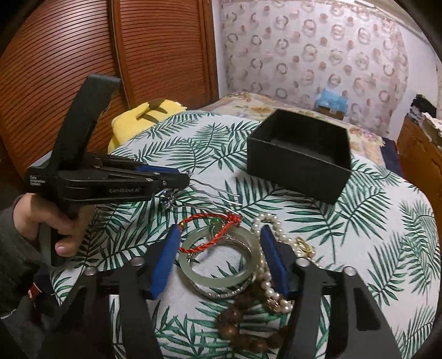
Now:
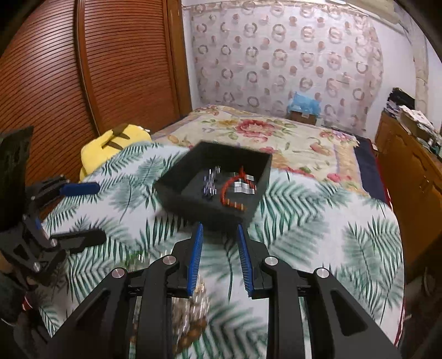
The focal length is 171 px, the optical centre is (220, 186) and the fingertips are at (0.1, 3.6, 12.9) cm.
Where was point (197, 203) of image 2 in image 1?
[303, 156]
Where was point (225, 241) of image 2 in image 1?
[318, 205]
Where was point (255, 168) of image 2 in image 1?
[330, 141]
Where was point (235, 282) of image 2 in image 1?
[336, 244]
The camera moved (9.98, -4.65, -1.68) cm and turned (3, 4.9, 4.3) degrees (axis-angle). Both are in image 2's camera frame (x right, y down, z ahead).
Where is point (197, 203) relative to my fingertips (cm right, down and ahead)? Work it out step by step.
In image 1: (303, 156)
Lens distortion: too large to triangulate
Estimated depth ≈ 19.0 cm
Right of the camera = (x − centre x) × depth / focal length = (197 − 220) × 19.0 / 171 = -2.6 cm
Down from the camera = (y − centre y) × depth / focal length = (203 − 186) × 19.0 / 171 = 1.9 cm
From the fingertips = (right, down, depth) − fingertips = (-2.6, 1.9, 19.0) − (0.1, 3.6, 12.9) = (-2.7, -1.7, 6.1) cm
Between the fingers? no
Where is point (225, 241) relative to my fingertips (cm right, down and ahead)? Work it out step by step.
In image 1: (318, 205)
Lens distortion: too large to triangulate
Estimated depth ≈ 20.8 cm
Right of the camera ≈ 0.6 cm
Down from the camera ≈ 6.9 cm
From the fingertips = (right, down, depth) − fingertips = (0.6, 6.9, 20.8) − (0.1, 3.6, 12.9) = (0.5, 3.3, 7.9) cm
Between the fingers? no
